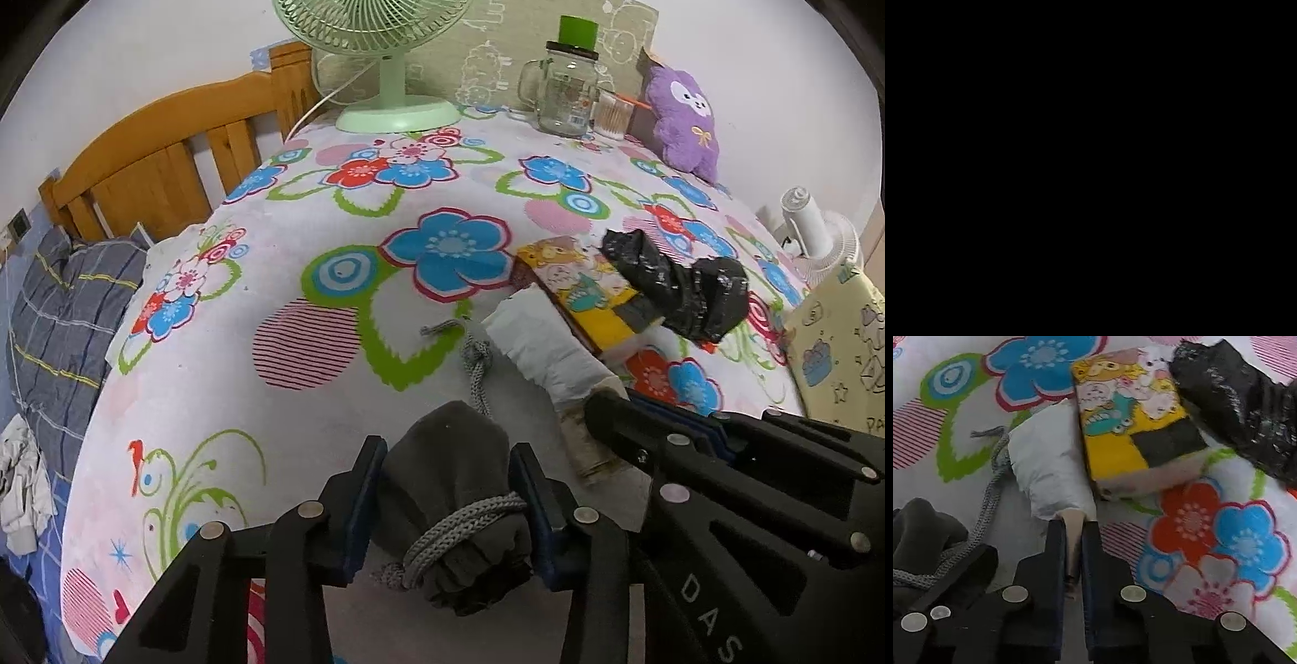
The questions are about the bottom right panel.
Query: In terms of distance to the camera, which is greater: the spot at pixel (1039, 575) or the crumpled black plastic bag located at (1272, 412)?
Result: The crumpled black plastic bag located at (1272, 412).
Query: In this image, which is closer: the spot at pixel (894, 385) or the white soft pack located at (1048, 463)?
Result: The white soft pack located at (1048, 463).
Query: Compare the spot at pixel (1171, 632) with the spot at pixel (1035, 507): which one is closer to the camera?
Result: The spot at pixel (1171, 632).
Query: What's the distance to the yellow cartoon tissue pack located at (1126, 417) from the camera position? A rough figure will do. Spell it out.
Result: Fourteen centimetres.
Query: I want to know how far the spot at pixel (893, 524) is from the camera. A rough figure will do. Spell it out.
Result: Eleven centimetres.
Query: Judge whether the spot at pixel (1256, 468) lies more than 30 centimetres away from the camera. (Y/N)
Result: N.
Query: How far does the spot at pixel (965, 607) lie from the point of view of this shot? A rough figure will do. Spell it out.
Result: Eleven centimetres.
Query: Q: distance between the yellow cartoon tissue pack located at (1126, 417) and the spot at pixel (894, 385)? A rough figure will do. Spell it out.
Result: Nineteen centimetres.
